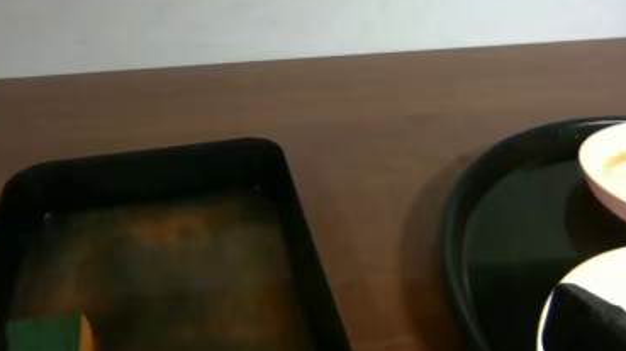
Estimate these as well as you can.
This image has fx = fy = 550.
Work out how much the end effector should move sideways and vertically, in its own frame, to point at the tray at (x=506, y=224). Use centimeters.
right by 15.3, down by 15.1
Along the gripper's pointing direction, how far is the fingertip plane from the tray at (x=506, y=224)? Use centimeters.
23.1
